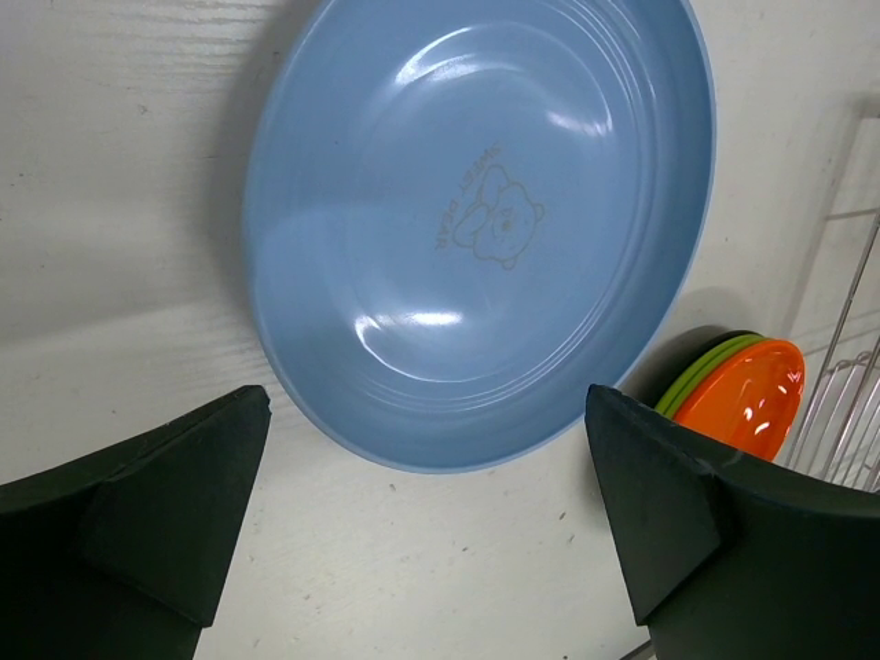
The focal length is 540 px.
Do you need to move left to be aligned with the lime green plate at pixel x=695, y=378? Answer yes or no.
no

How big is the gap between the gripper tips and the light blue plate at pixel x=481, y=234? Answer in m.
0.089 meters

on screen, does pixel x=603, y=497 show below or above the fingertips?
below

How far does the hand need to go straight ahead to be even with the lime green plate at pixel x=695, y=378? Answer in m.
0.081 meters

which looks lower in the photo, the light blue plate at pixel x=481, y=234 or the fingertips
the fingertips

